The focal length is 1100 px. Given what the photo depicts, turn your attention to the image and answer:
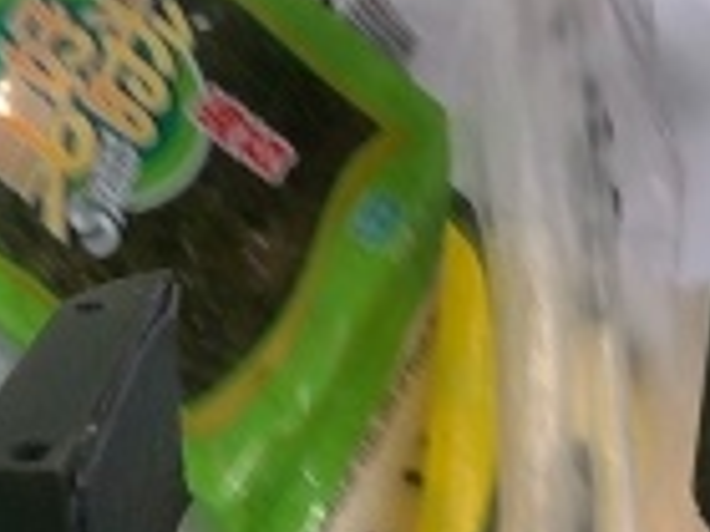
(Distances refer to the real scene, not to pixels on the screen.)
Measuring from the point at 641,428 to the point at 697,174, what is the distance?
0.083 m

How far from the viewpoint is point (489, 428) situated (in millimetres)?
206

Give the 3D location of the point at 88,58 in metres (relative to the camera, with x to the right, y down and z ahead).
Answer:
(-0.049, -0.038, 0.203)

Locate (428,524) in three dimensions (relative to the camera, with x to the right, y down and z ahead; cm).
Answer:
(1.3, 4.8, 20.1)

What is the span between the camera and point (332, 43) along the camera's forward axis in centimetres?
23.3

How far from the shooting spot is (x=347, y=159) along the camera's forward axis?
0.727 ft

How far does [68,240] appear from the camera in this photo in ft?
0.602

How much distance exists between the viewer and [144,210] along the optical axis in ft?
0.638

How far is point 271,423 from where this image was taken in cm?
18.6

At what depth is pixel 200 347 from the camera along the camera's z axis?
187mm

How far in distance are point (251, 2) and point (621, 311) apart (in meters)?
0.114

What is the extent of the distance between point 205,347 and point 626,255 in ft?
0.435

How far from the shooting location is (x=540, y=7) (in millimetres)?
294

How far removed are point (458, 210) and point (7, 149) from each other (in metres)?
0.092

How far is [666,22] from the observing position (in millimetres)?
331

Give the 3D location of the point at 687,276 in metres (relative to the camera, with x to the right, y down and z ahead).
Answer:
(0.086, 0.003, 0.289)
